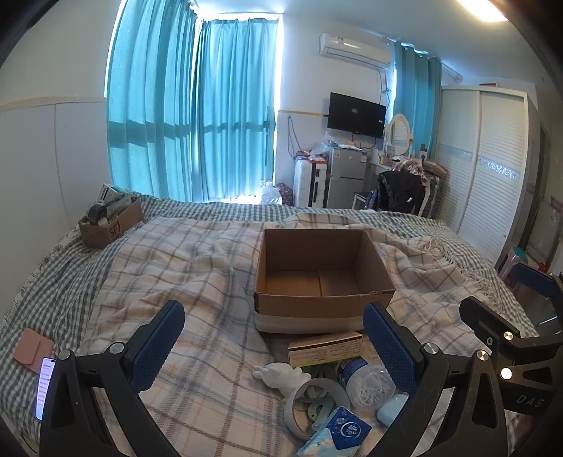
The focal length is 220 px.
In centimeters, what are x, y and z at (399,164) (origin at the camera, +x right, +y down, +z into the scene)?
(102.4, -61.6, 146.6)

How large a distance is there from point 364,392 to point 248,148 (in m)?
2.547

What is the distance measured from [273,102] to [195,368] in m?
2.599

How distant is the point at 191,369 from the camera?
0.675 ft

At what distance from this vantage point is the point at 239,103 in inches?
82.28

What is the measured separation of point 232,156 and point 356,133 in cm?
149.8

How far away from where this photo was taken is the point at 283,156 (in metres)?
2.359

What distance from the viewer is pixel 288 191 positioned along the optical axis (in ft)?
7.523

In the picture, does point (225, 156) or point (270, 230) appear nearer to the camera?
point (270, 230)

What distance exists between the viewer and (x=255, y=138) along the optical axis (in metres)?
2.324

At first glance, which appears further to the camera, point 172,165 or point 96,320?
point 172,165

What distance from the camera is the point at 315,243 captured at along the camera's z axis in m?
0.460

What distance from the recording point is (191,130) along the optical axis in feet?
6.806

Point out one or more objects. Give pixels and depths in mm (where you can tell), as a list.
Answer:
- phone (44, 386)
- small cardboard box (111, 225): 517 mm
- pink wallet (31, 349)
- cotton-swab tub (366, 381): 216 mm
- empty open cardboard box (322, 281): 464 mm
- flat carton (325, 347): 264 mm

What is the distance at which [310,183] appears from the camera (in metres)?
2.093

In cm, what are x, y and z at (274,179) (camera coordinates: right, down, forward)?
(2.3, -72.5, 248.9)

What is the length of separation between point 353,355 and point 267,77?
2659mm

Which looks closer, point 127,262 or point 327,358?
point 327,358
